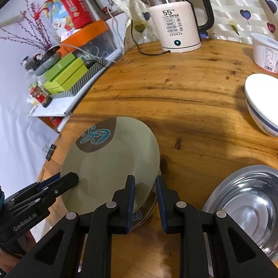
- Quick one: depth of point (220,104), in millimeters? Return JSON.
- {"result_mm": 193}
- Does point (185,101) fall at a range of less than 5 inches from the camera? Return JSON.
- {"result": false}
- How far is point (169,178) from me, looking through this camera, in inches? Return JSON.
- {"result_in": 6.6}
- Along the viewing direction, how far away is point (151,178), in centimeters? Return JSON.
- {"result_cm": 12.3}
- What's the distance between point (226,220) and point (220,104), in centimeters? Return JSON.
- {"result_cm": 20.0}
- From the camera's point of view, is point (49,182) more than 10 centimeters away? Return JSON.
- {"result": true}
